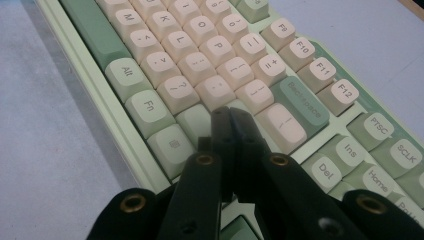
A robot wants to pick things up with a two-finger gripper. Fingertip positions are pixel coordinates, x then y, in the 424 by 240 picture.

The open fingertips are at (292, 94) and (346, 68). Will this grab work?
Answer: Yes

